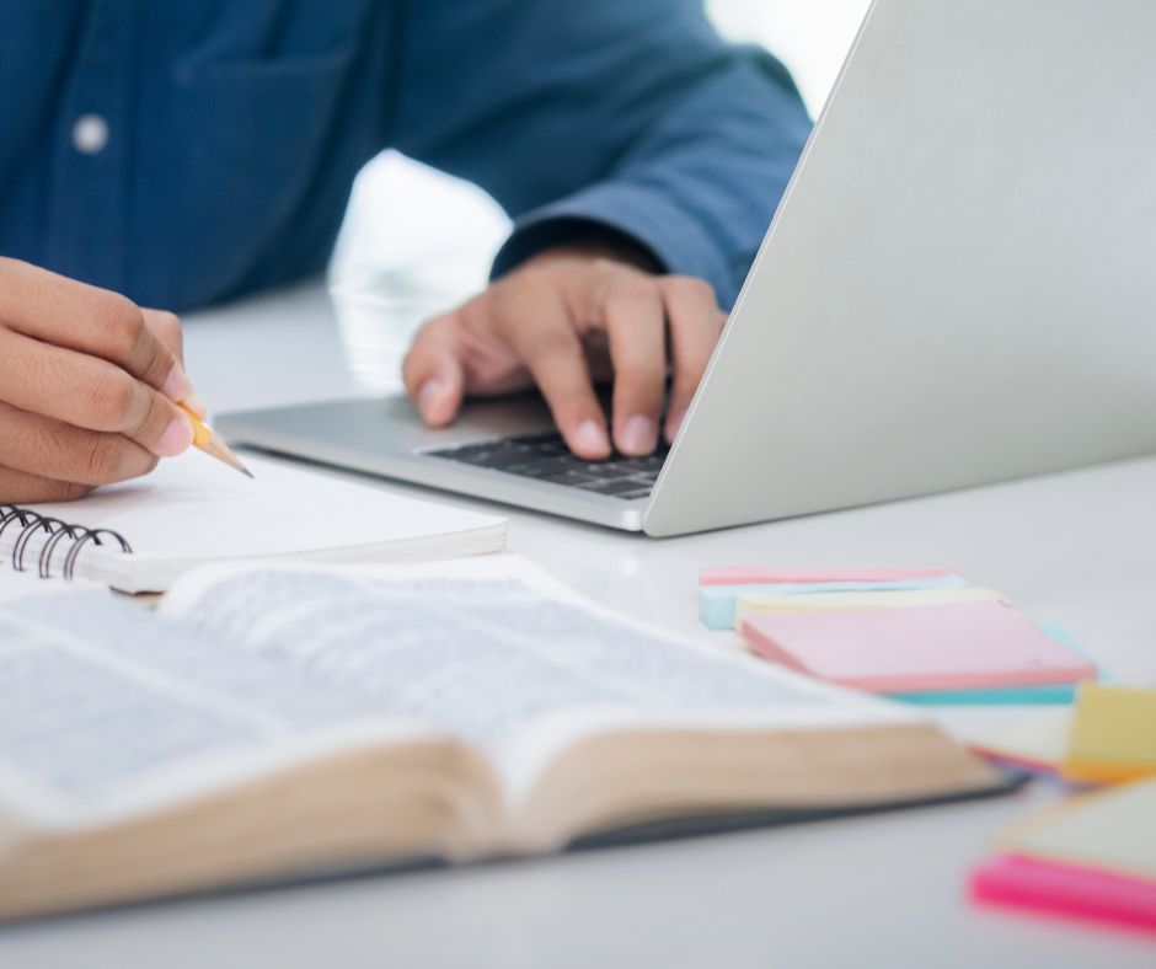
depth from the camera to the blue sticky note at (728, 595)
roughly 25.2 inches
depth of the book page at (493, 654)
roughly 21.4 inches
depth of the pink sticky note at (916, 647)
roughly 23.4 inches
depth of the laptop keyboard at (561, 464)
roughly 32.3 inches
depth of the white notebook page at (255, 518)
roughly 27.8 inches
